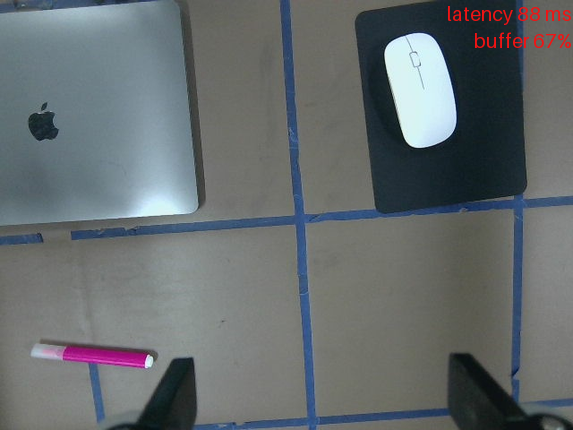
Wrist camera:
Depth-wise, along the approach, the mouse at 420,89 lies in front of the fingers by 10.3in.
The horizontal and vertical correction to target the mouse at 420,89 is 4.6in to the right and 6.2in up.
